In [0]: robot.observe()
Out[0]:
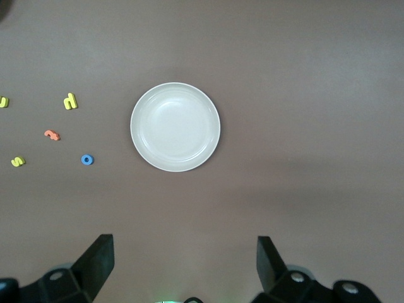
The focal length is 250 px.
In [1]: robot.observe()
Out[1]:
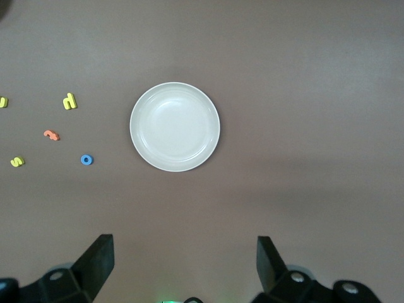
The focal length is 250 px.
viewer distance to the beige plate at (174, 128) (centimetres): 55.8
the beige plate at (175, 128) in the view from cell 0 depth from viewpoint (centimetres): 55.9
